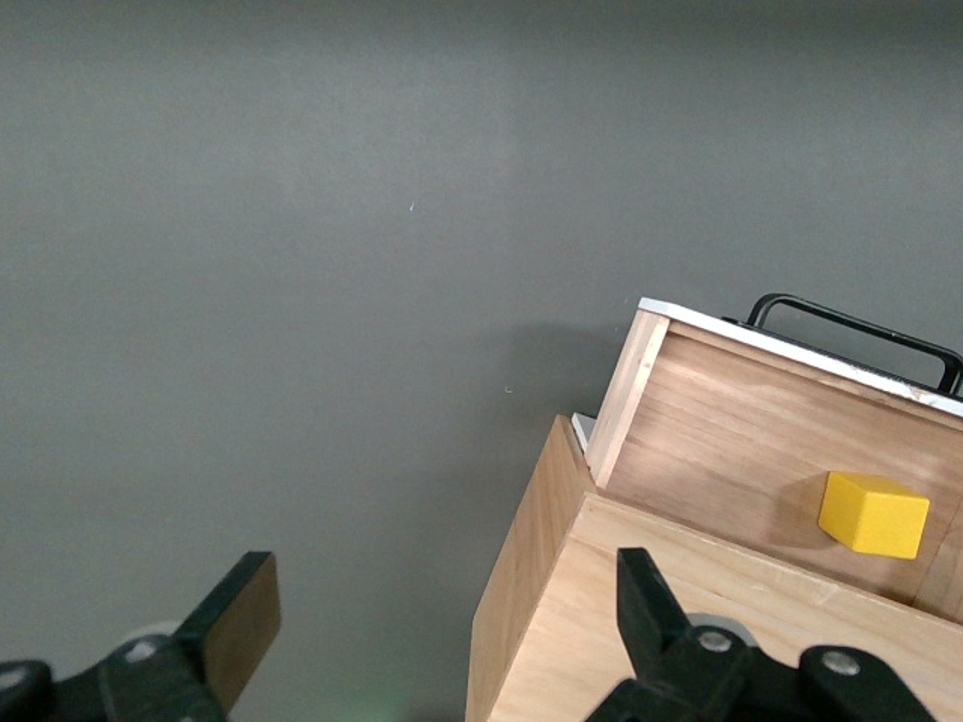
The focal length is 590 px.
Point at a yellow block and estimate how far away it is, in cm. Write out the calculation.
Position in the image: (870, 515)
Opposite edges: (865, 553), (881, 478)
Size in pixels = √((881 − 865)² + (553 − 478)²) = 77 px
Real size ≈ 6.1 cm
Depth = focal length × real size / size in pixels = 590 × 6.1 / 77 = 46.7 cm
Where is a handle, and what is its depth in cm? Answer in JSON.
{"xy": [757, 315], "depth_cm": 43.4}
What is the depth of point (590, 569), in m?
0.41
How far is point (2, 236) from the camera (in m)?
0.58
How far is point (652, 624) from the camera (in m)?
0.12
